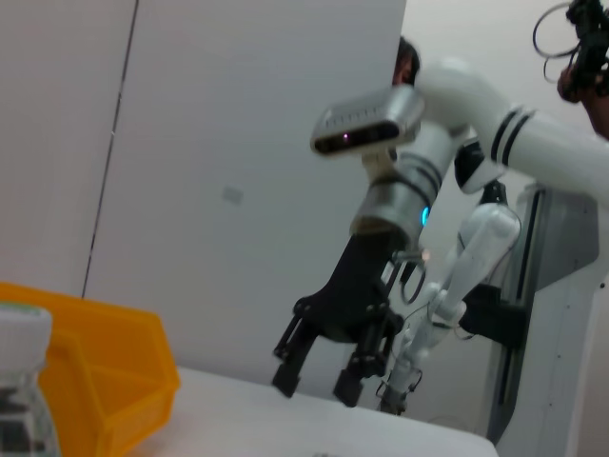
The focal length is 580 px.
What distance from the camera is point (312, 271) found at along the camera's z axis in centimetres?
83.9

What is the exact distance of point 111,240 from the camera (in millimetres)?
870

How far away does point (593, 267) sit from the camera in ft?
5.996

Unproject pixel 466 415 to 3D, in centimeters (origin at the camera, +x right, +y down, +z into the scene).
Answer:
(66.6, 73.0, 231.3)

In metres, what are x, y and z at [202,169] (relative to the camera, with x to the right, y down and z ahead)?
(-0.142, -0.091, 0.860)

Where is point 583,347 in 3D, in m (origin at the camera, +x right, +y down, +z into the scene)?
(0.903, 0.367, 1.852)

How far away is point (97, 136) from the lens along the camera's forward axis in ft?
2.745

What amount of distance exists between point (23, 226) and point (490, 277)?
1692 mm

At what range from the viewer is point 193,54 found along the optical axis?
860 mm

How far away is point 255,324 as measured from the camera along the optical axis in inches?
33.21

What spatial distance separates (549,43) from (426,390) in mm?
1459

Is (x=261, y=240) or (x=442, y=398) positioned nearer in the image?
(x=261, y=240)

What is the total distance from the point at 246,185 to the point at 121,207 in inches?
7.56

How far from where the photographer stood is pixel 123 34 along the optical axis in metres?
0.852

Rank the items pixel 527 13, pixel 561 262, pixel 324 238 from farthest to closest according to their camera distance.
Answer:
pixel 527 13
pixel 561 262
pixel 324 238

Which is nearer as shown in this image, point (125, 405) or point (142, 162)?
point (125, 405)

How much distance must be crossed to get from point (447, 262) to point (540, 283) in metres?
0.339

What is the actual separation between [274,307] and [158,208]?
0.746 ft

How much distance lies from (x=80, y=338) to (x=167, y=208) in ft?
1.114

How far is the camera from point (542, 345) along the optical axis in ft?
6.185

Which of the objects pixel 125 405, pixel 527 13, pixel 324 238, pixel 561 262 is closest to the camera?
pixel 125 405

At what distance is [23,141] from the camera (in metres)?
0.678

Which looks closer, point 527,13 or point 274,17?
point 274,17
